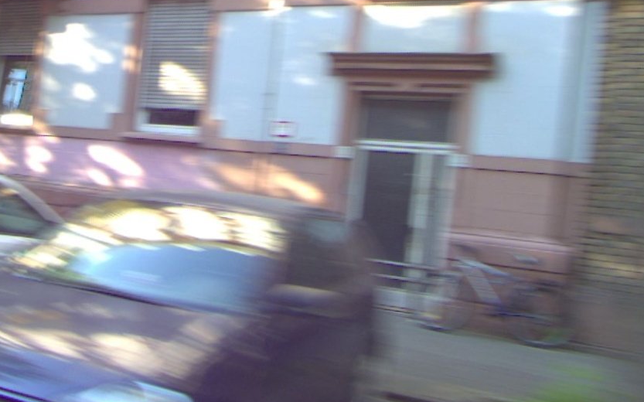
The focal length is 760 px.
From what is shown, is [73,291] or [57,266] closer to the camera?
[73,291]

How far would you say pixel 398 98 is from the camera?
1044cm

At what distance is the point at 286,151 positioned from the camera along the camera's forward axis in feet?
34.9

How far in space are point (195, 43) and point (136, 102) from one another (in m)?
1.30

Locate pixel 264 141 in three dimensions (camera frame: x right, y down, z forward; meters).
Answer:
(-0.83, -0.80, 10.80)

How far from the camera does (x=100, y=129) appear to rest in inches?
465

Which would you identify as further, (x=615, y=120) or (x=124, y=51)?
(x=124, y=51)

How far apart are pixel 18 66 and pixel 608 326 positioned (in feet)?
37.6

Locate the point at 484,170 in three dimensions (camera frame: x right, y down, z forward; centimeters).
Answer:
(189, -35, 986)

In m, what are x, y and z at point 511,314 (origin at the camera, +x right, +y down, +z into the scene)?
(2.06, 1.23, 9.26)

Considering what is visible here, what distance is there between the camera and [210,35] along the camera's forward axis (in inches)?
444

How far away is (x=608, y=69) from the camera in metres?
9.65

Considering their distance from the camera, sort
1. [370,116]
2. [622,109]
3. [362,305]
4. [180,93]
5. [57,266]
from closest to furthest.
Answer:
1. [57,266]
2. [362,305]
3. [622,109]
4. [370,116]
5. [180,93]

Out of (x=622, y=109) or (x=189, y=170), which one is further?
(x=189, y=170)

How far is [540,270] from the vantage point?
31.1 ft

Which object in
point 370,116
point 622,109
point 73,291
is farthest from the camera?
point 370,116

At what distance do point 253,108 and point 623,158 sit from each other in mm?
4619

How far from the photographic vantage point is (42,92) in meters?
12.2

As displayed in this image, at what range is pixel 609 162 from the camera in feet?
31.1

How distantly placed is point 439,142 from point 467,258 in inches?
63.0

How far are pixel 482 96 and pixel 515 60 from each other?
1.74ft

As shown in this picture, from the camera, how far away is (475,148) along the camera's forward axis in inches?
389

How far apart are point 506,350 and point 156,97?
624 cm
